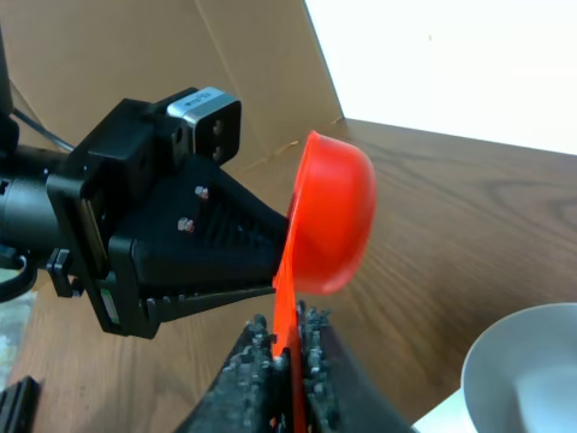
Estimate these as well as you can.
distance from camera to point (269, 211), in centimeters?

18.3 centimeters from the camera.

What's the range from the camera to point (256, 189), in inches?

31.5 inches.

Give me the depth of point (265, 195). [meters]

0.760 meters from the camera.

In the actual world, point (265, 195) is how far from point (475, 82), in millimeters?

roughly 401 millimeters

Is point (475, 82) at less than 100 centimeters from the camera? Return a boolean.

True

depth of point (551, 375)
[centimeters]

Estimated at 24.3 centimeters.

